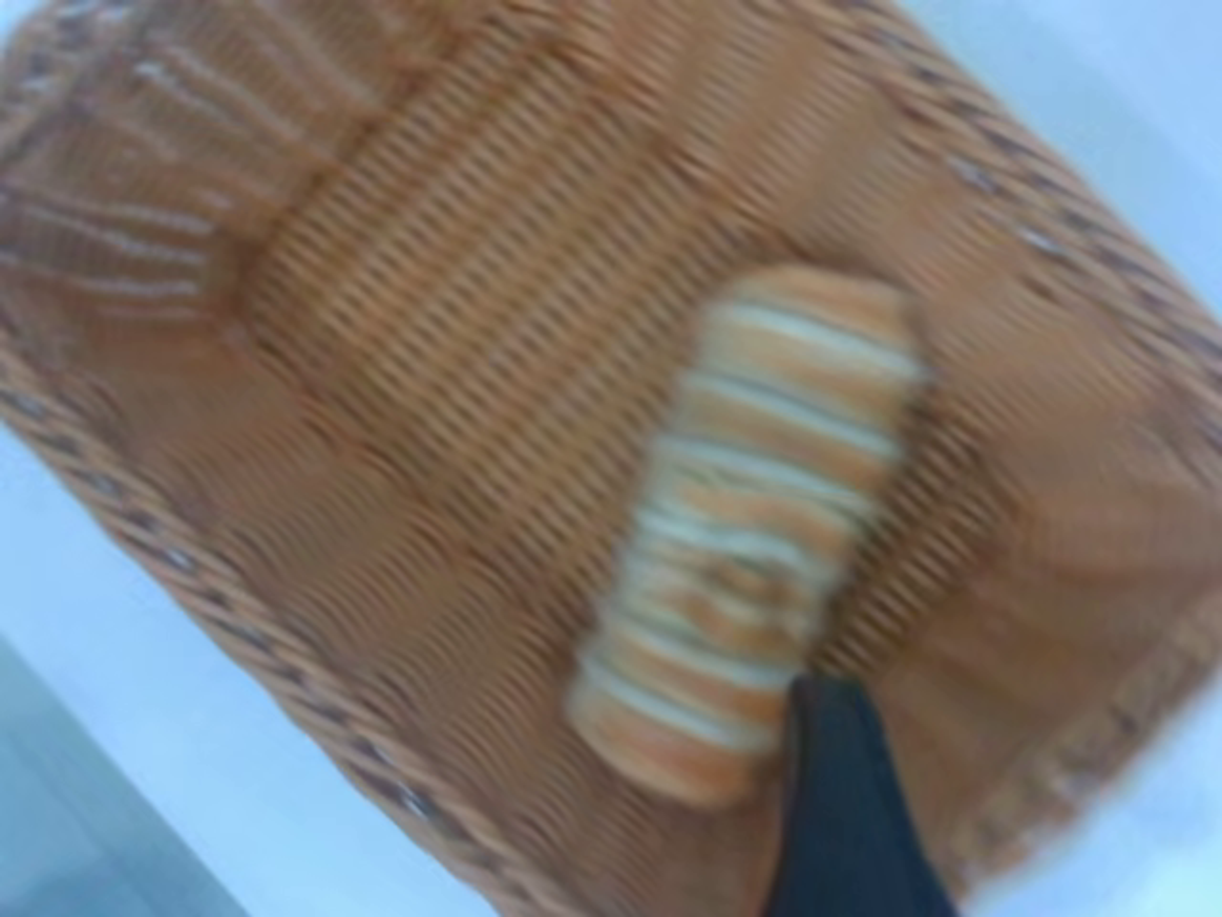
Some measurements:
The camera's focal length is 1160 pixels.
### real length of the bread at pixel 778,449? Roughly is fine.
Approx. 14 centimetres.

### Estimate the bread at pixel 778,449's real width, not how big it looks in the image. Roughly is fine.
Approx. 6 centimetres.

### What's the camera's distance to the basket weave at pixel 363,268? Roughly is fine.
Approx. 35 centimetres.

